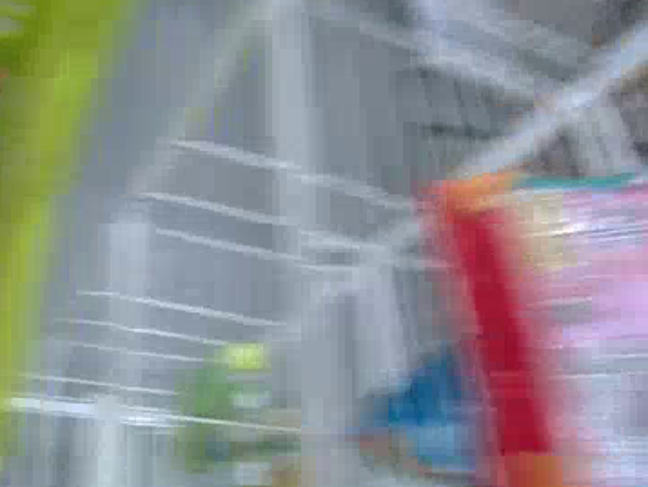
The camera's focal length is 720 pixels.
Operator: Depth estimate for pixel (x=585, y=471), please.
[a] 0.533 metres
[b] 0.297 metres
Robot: b
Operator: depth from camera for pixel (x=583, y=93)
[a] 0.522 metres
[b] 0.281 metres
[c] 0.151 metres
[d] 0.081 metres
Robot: a
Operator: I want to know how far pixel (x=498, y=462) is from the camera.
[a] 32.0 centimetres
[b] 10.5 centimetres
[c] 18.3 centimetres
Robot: a
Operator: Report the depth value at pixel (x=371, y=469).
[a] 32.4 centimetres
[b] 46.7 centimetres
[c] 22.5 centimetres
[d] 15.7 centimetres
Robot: b
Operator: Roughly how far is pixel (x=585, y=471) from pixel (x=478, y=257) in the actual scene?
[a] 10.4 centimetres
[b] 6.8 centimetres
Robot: a
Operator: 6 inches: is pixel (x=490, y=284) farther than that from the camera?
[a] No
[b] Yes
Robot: b
